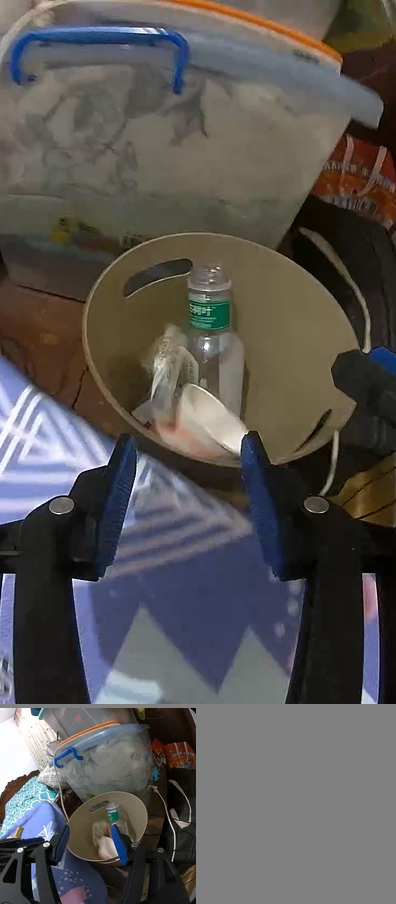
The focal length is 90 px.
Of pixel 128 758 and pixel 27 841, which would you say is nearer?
pixel 27 841

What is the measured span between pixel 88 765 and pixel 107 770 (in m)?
0.069

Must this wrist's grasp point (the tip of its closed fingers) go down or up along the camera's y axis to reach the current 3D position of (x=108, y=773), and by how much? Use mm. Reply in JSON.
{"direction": "up", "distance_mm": 137}

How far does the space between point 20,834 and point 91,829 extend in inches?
14.67

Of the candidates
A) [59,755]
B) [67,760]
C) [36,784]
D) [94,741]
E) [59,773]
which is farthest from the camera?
[36,784]

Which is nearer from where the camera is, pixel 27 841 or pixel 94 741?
pixel 27 841

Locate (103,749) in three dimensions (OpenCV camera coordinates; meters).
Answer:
(0.020, -0.155, 0.220)

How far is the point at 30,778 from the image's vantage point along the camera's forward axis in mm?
1777

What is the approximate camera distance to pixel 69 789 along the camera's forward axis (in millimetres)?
651

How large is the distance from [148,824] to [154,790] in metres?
0.230

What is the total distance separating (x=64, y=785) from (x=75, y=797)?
0.117 meters

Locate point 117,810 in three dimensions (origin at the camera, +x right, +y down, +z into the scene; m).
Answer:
(0.061, 0.013, 0.290)

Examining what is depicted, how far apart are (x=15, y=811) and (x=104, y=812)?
1.384 m

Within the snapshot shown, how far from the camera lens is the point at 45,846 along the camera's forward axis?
0.218 ft

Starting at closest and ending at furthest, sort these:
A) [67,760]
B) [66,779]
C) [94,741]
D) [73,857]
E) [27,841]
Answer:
[27,841] → [73,857] → [94,741] → [67,760] → [66,779]

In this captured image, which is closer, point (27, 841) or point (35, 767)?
point (27, 841)

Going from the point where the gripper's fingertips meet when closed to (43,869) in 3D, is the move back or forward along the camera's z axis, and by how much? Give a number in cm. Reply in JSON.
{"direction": "back", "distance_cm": 8.7}

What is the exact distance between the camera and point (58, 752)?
29.4 centimetres

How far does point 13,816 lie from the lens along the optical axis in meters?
0.843

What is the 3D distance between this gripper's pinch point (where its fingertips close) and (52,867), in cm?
11.9

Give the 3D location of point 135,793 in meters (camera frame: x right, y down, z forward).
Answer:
(0.132, -0.043, 0.304)

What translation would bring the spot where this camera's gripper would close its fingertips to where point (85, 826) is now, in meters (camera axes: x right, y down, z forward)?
(-0.031, 0.033, 0.173)

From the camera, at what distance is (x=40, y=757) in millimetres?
1581

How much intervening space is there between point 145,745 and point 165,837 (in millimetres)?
386

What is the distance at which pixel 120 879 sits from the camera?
0.717ft

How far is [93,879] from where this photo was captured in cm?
13.8

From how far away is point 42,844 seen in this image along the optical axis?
6.8 cm
